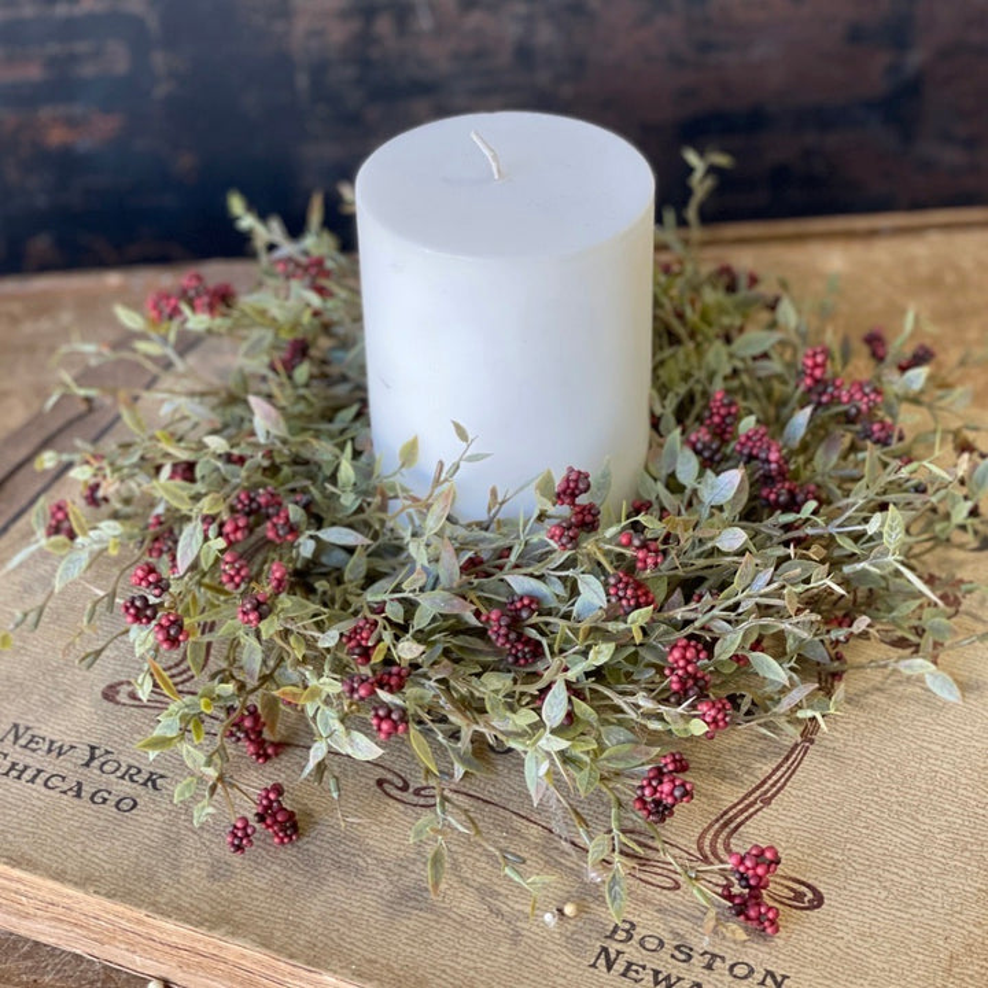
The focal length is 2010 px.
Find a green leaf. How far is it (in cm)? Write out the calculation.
Pixel: (437, 867)
Edge pixels: (434, 895), (441, 840)
Span in pixels = sqrt((441 - 434)^2 + (895 - 840)^2) = 55 px
Actual span: about 1.3 cm
Distance = focal length * actual span / span in pixels = 2010 * 1.3 / 55 = 47.5 cm
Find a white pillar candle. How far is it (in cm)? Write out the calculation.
Pixel: (508, 299)
Edge pixels: (494, 113), (524, 511)
Span in pixels = sqrt((524 - 494)^2 + (511 - 113)^2) = 399 px
Actual span: about 9.9 cm
Distance = focal length * actual span / span in pixels = 2010 * 9.9 / 399 = 49.9 cm
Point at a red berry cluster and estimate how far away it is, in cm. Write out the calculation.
Pixel: (754, 887)
Edge pixels: (752, 844), (756, 928)
Span in pixels = sqrt((756 - 752)^2 + (928 - 844)^2) = 84 px
Actual span: about 2.0 cm
Distance = focal length * actual span / span in pixels = 2010 * 2.0 / 84 = 47.9 cm
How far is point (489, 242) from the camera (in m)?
0.48
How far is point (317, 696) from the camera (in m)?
0.48
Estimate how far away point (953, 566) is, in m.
0.56
